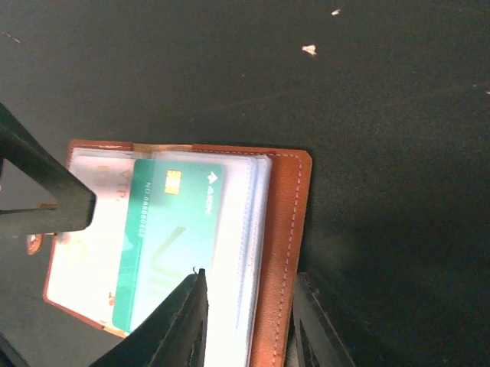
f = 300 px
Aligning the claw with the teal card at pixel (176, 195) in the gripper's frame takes 0.035 m to the left and 0.004 m up.
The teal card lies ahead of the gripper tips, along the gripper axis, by 0.055 m.
